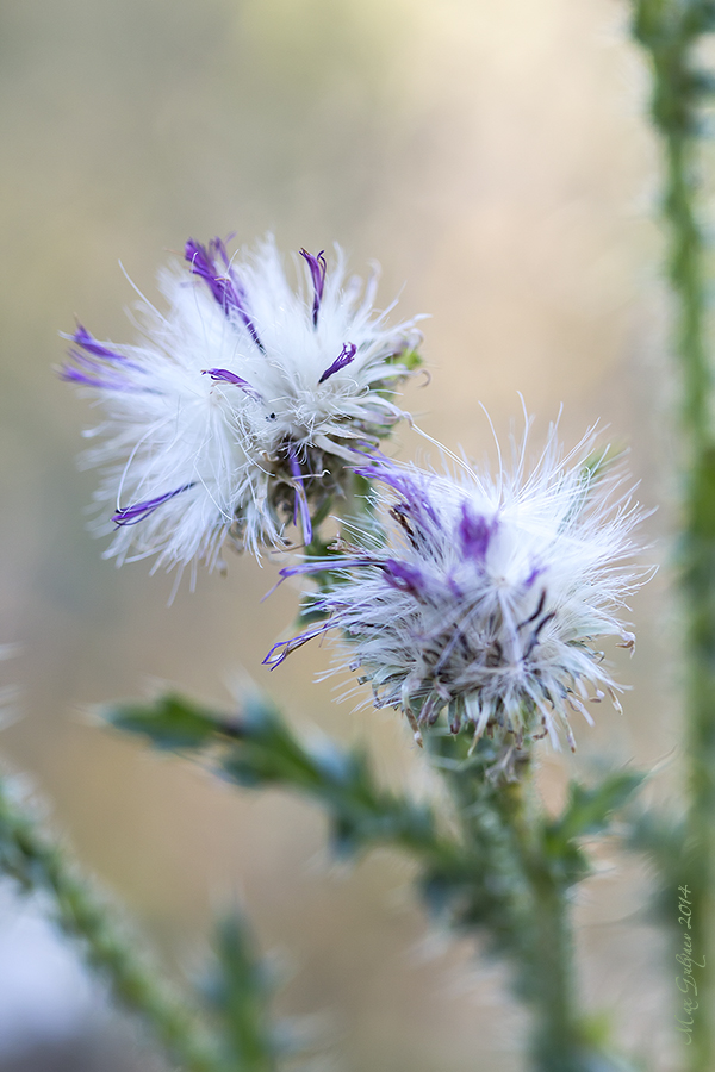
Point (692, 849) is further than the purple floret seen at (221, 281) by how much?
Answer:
34 millimetres.
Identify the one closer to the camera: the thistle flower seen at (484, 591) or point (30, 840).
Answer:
The thistle flower seen at (484, 591).
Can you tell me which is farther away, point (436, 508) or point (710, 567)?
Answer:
Point (710, 567).
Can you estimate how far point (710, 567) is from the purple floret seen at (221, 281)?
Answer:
59 millimetres.
